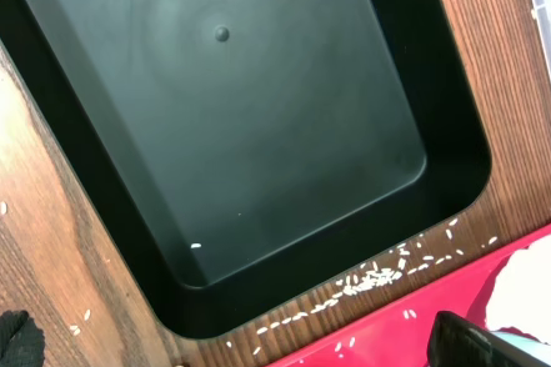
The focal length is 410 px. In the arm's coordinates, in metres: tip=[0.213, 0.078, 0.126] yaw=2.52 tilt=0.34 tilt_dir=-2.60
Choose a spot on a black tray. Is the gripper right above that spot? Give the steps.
Black tray: at (250, 89)
Going straight down, the gripper lands at: (199, 215)
Gap right in the picture ≈ 0.027 m
Gap up in the picture ≈ 0.070 m
Picture right, in the arm's axes = (cos(yaw), sin(yaw)) = (cos(2.52), sin(2.52)) = (-0.813, 0.582)
Picture up, in the arm's axes = (-sin(yaw), cos(yaw)) = (-0.582, -0.813)
Move = gap right · picture right + gap up · picture up = 0.027 · (-0.813, 0.582) + 0.070 · (-0.582, -0.813) = (-0.063, -0.041) m
New position = tip + move = (0.213, 0.078) + (-0.063, -0.041) = (0.150, 0.037) m
Length of the move = √((-0.063)² + (-0.041)²) = 0.075 m
Lined up (within 0.02 m)? 0.075 ≥ 0.02, so no
